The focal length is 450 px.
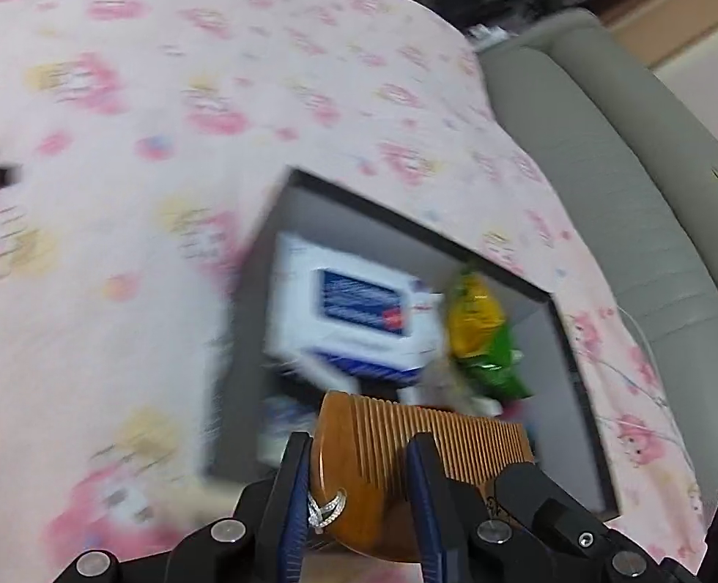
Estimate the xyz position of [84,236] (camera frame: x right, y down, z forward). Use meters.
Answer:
(-0.177, -0.039, 0.252)

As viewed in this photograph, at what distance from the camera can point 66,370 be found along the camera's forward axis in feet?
0.666

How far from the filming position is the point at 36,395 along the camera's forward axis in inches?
7.24

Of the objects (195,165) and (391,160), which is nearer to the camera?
(195,165)

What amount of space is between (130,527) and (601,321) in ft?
2.353

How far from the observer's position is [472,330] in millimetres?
361

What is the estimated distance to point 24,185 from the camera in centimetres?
23.2

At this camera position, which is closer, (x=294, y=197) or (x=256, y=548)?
(x=256, y=548)

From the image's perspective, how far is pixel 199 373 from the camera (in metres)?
0.277

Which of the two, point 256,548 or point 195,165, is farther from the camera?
point 195,165

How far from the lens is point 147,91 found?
0.363m

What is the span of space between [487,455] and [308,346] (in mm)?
166

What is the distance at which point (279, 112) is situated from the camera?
0.514 metres

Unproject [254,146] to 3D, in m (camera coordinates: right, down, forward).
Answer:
(-0.108, -0.153, 0.447)

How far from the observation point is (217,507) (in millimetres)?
236

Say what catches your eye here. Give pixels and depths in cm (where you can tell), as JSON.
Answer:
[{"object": "yellow-green packet", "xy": [480, 324], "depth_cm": 35.8}, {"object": "brown wooden comb", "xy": [396, 470]}, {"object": "blue-and-white packet", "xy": [360, 324], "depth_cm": 31.9}, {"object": "pink patterned bedsheet", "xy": [67, 75], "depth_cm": 29.7}, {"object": "grey box", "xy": [566, 363], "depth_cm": 39.5}]

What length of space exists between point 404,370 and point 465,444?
0.585ft

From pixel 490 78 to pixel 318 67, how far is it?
0.705m
